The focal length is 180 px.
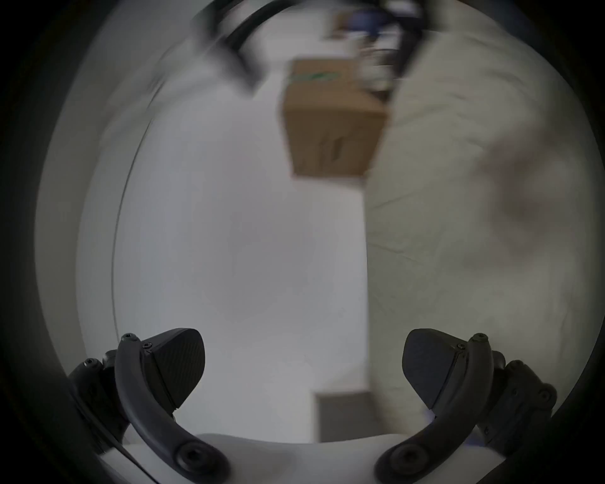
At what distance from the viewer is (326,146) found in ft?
2.967

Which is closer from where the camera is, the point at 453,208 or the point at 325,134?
the point at 453,208

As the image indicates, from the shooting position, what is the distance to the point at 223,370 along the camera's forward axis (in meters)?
1.077

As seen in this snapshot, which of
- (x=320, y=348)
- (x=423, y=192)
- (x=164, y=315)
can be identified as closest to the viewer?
(x=423, y=192)

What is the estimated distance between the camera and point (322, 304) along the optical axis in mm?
1085

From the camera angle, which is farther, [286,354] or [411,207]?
[286,354]

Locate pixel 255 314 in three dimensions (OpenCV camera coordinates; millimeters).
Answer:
(-319, 479, 1111)

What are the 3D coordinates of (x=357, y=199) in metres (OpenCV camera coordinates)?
(0.365, -0.287, 1.133)

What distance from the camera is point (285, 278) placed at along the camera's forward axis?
1.121m

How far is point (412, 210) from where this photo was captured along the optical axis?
485 mm

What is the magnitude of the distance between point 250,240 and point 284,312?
20.47 inches

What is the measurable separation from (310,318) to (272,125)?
1.464 meters

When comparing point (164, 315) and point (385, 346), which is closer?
point (385, 346)

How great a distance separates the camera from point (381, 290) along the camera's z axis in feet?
2.640

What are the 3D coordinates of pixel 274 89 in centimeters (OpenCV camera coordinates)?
(-26.7, -145.3, 127.8)

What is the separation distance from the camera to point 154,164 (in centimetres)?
131.4

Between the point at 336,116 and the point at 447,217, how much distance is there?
0.644 metres

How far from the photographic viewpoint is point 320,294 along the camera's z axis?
1092 mm

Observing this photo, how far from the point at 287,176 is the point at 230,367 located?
1.490 metres

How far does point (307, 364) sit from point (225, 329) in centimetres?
62.9

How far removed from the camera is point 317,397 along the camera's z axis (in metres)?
0.984

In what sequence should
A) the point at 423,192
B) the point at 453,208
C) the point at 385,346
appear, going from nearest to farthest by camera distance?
1. the point at 453,208
2. the point at 423,192
3. the point at 385,346

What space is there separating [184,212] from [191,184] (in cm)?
23.7
